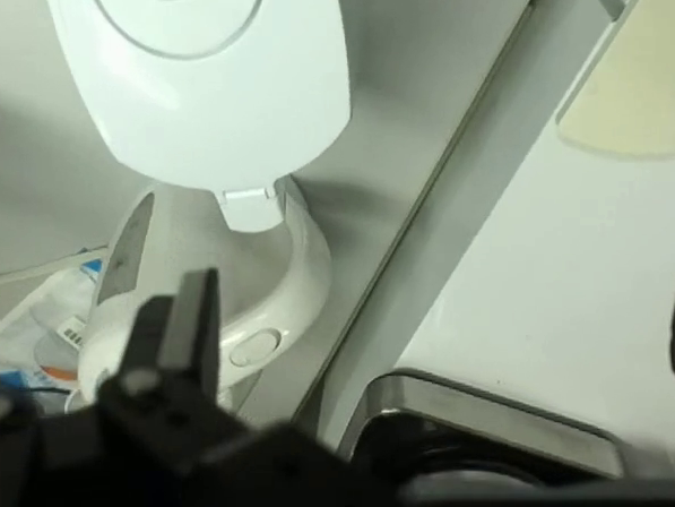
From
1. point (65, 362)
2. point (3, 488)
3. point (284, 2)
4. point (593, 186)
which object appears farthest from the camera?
point (65, 362)

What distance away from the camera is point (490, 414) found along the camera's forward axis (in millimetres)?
714

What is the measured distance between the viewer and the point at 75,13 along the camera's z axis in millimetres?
402

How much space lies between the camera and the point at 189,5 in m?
0.398

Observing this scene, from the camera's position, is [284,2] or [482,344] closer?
[284,2]

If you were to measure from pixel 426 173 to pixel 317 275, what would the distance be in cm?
19.5

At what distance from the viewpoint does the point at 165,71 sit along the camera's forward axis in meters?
0.417

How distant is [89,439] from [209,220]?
0.523m

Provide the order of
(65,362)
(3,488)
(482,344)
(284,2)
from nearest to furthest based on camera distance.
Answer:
(3,488)
(284,2)
(482,344)
(65,362)

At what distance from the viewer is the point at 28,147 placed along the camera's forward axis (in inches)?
31.35

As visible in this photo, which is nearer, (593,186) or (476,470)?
(593,186)

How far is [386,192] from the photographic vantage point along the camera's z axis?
784mm

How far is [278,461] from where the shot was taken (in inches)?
3.70

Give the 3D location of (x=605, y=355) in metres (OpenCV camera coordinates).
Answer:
(0.212, 0.081, 0.678)

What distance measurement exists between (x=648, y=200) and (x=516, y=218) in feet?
0.298

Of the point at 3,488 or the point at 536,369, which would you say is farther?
the point at 536,369

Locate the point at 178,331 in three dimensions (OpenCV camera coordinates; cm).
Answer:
(-2.6, 1.3, 13.4)

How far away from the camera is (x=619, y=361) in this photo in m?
0.679

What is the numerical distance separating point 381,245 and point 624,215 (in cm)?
26.8

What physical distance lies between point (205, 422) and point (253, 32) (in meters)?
0.326

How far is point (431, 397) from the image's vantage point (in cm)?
71.6

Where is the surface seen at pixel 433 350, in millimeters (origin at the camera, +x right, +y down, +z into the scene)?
(79, 80, 697)

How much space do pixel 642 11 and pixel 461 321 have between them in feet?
0.913
